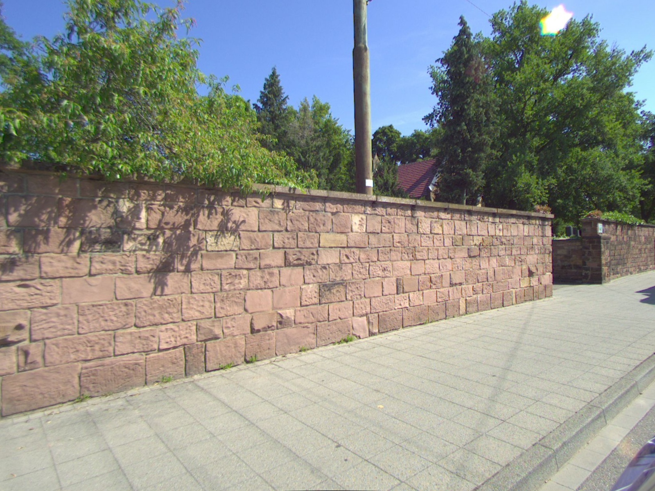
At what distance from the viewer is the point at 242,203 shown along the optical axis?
452cm

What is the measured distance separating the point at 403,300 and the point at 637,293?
791cm

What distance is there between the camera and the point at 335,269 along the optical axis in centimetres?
536

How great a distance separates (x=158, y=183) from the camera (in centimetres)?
395

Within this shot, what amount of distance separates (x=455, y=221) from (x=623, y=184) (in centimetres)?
2751

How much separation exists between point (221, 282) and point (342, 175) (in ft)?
129

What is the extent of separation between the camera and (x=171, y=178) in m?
3.97

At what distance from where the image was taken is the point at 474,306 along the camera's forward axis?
7500 millimetres

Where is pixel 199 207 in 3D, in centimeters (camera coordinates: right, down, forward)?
(-132, -38, 420)

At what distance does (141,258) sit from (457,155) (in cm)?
1681

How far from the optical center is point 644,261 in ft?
53.9

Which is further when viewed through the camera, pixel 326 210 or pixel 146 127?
pixel 326 210

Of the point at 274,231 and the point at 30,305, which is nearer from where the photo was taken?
the point at 30,305

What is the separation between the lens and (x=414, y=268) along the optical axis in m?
6.39

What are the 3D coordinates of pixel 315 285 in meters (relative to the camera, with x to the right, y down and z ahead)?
(-0.15, 0.48, 5.10)

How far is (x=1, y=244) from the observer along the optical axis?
318cm

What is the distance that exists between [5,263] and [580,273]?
50.6 ft

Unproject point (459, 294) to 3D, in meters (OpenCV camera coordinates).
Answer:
(2.33, 0.83, 7.16)

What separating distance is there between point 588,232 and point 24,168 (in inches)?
577

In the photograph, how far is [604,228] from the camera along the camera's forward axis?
13231mm

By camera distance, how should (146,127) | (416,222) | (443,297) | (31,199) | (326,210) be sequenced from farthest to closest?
(443,297) > (416,222) > (326,210) > (146,127) > (31,199)

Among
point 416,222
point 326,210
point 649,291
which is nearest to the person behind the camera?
point 326,210
